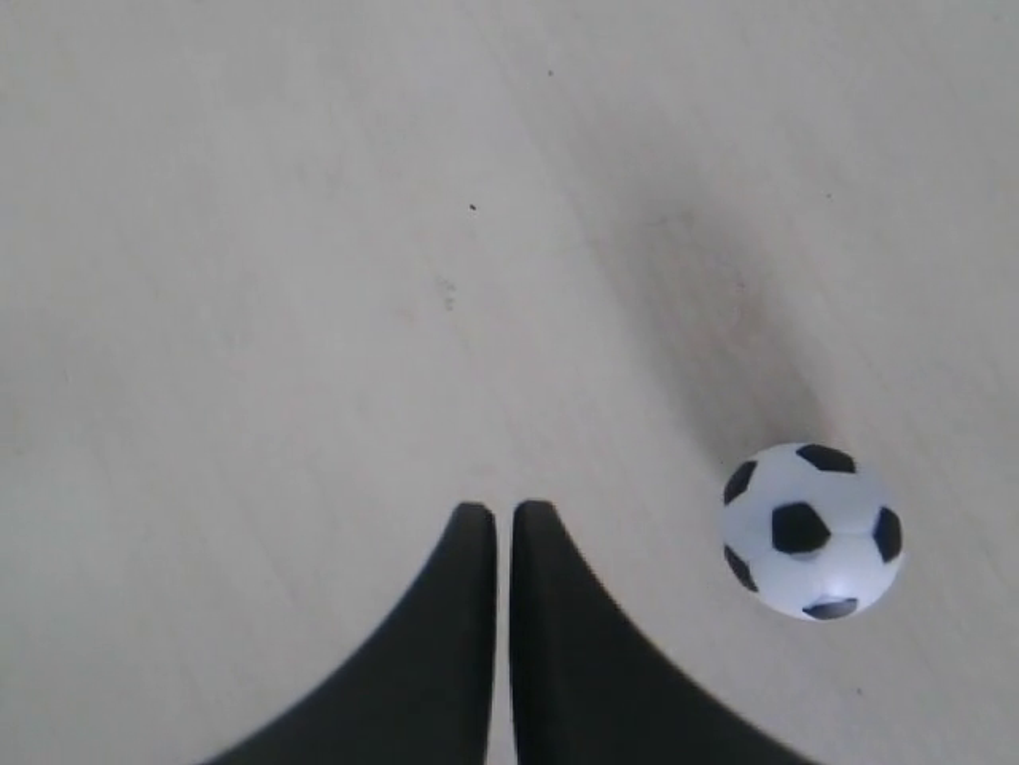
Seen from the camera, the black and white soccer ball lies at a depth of 14.5 centimeters.
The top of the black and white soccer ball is 3.8 centimeters above the tabletop.
